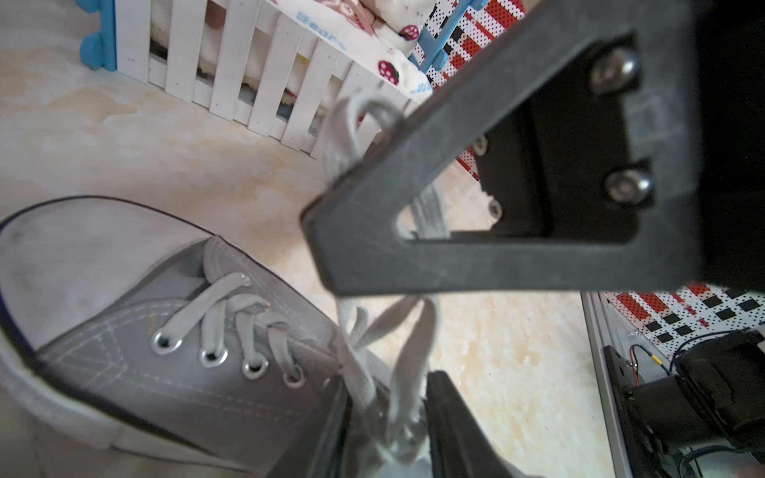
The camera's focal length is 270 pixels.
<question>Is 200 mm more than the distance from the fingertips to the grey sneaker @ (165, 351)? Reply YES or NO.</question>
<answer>YES</answer>
